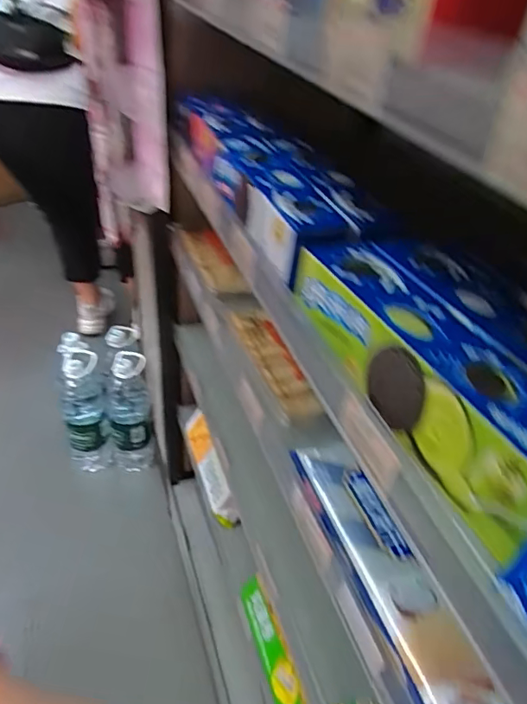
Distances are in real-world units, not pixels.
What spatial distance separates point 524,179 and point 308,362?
202 mm

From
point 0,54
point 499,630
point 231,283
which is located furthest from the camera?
point 0,54

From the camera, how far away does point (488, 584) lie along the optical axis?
8.66 inches

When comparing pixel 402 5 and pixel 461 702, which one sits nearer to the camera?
pixel 402 5

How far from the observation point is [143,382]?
1235mm

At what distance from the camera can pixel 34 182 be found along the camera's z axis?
4.263 ft

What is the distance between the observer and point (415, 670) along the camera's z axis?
298 mm

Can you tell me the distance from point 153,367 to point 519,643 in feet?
3.499

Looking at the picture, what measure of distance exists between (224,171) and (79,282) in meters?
1.257

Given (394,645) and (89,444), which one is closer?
(394,645)

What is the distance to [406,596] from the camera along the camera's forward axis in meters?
0.329

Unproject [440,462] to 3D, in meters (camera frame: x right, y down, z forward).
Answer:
(0.089, 0.055, 0.258)

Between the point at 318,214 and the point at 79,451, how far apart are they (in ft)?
3.597

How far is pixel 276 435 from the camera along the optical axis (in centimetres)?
47.3

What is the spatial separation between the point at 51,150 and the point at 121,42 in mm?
653

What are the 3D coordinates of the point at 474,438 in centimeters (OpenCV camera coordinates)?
(9.6, 4.0, 23.4)

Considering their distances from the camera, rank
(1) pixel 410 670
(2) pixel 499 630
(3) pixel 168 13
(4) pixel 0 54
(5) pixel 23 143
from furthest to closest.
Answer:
1. (5) pixel 23 143
2. (4) pixel 0 54
3. (3) pixel 168 13
4. (1) pixel 410 670
5. (2) pixel 499 630

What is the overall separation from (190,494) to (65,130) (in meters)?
0.841

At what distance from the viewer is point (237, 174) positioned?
1.509 ft

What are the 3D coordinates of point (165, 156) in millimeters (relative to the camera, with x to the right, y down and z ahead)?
(-123, -246, 645)

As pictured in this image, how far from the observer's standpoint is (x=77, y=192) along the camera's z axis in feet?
4.172

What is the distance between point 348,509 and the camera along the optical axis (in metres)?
0.380
